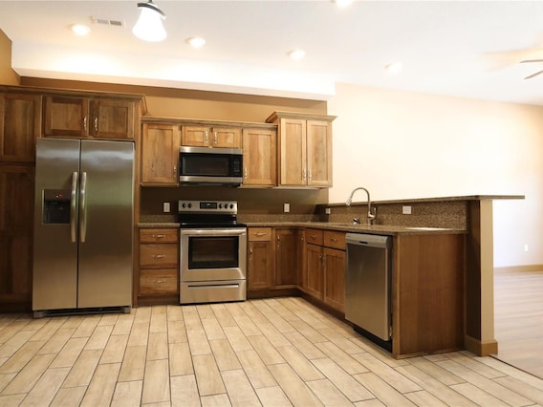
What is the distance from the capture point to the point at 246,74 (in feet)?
14.2

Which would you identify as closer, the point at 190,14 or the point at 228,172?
the point at 190,14

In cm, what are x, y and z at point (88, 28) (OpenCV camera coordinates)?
(-192, -184, 336)

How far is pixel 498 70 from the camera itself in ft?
15.1

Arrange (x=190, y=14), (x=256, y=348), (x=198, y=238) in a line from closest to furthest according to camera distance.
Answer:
(x=256, y=348) → (x=190, y=14) → (x=198, y=238)

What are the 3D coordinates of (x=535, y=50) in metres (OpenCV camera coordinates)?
(3.18, -1.85, 4.07)

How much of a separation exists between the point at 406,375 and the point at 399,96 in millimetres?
4451

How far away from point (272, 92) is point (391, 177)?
2288 millimetres

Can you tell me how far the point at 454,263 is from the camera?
2516 mm

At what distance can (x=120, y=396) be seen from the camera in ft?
5.81

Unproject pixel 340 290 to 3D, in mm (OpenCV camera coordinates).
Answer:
(640, 811, 3062)

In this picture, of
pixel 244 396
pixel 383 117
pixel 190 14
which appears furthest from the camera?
pixel 383 117

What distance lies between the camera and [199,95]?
4389 mm

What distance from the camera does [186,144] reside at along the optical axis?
13.0 feet

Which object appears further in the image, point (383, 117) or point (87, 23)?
point (383, 117)

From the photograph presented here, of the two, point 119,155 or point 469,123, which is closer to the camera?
point 119,155

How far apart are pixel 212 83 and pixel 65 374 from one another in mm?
3477

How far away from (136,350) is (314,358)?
1318 millimetres

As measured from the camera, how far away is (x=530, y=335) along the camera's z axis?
9.23ft

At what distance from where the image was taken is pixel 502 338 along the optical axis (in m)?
2.75

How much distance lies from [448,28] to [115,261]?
421 centimetres

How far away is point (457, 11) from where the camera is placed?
126 inches

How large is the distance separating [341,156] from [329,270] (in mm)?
2248
